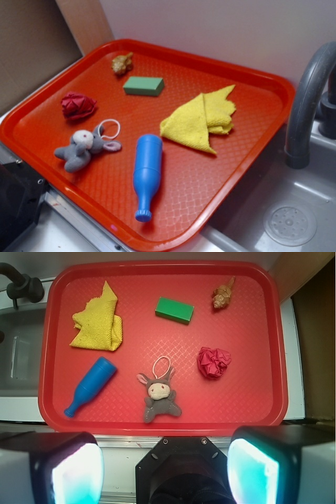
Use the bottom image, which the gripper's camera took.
Prompt: what depth is the red tray at (246, 398) at
Use centimeters. Roughly is fine. Return JSON.
Response: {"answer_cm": 30}

Prompt: How far away does the red crumpled ball at (213, 361) sit from the point where this was shot in centimeters? Roughly is fine. Return JSON.
Response: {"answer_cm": 28}

Prompt: What's the z-distance of the tan toy at (223, 294) from the camera in centimeters? Roughly is fine. Return JSON.
Response: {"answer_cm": 30}

Prompt: So how far away from us is the green block at (174, 309) in this picture in centimeters? Roughly is fine. Return JSON.
Response: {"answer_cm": 31}

Prompt: From where this photo was taken, how far away is the yellow cloth at (98, 323) in centimeters? Roughly is fine. Return JSON.
Response: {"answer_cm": 31}

Prompt: In the actual world, the blue bottle at (92, 384) is how far from the red tray at (246, 398) in centimeters? Roughly is fine. Return JSON.
Response: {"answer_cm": 27}

Prompt: The spot at (335, 387): more than 16 centimetres from the lens or not? Return JSON.
Response: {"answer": true}

Prompt: camera to the blue bottle at (92, 384) distance pls
Use centimeters. Roughly is fine. Return JSON.
Response: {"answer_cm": 29}

